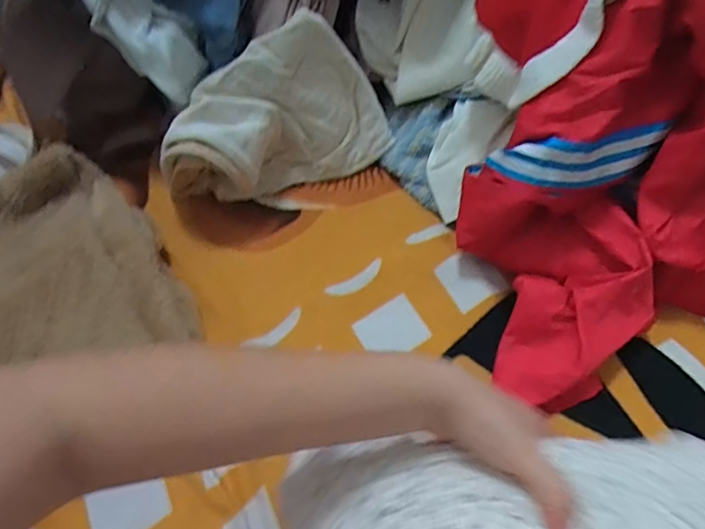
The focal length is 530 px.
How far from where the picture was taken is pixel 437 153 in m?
0.609

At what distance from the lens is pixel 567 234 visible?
1.673ft

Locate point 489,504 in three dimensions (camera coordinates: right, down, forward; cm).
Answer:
(8.1, 14.3, 31.5)

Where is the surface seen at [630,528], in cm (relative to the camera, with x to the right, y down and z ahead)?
(15.2, 14.4, 29.0)

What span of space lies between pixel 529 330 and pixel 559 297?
42 millimetres

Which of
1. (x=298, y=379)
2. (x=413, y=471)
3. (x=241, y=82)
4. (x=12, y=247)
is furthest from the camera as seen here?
(x=241, y=82)

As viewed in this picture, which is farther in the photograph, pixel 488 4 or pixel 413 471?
pixel 488 4

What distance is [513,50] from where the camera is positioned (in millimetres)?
500

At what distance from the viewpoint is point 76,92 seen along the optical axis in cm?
64.0

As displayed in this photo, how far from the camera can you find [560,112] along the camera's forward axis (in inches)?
18.09

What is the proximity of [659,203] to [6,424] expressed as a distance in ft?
1.709

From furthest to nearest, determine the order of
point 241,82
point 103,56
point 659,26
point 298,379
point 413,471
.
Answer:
point 103,56 > point 241,82 > point 659,26 > point 413,471 > point 298,379

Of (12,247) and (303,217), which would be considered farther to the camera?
(303,217)

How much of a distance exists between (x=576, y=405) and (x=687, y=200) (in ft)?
0.697

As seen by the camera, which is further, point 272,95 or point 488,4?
point 272,95

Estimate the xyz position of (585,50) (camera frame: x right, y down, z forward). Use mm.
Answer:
(199, -183, 456)

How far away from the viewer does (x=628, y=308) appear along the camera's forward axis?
0.489 metres

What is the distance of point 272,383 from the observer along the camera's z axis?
10.77 inches

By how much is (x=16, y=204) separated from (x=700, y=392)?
2.294ft

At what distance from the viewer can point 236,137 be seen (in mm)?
555

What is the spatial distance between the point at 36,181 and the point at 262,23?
0.985 feet

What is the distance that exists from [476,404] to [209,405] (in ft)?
0.507

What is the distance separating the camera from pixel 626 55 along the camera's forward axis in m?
0.444
